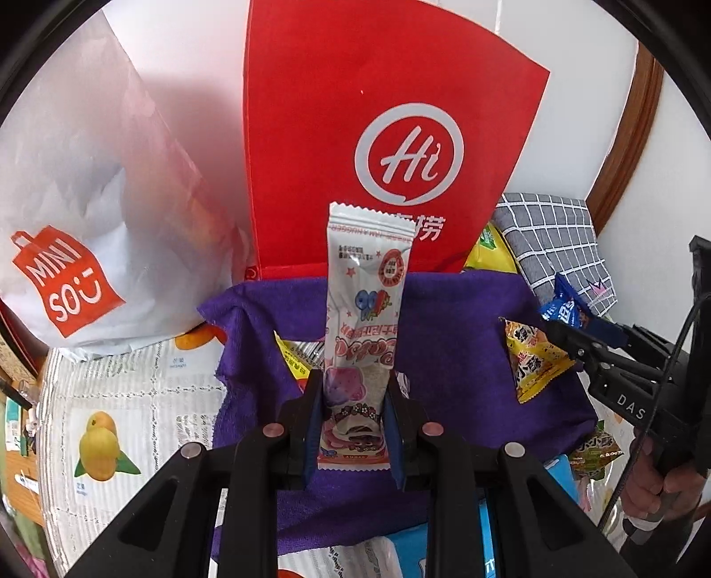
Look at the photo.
Who's farther from the camera here, point x=578, y=394 or point x=320, y=399?
Answer:
point x=578, y=394
How far off is point x=315, y=217 from whoever took this picture?
Answer:
19.4 cm
How far does the camera sit from point x=341, y=386?
Answer:
10.0 cm
Compute the depth of point x=409, y=193 in camera coordinates.
Answer:
19.2 cm
What distance separates point x=473, y=170 from the camera?
Answer:
18.4 cm
What's the camera's distance to point x=193, y=111?
Answer:
17.6 cm
Point x=315, y=217 to point x=193, y=111, how far?
Answer:
17.3 cm
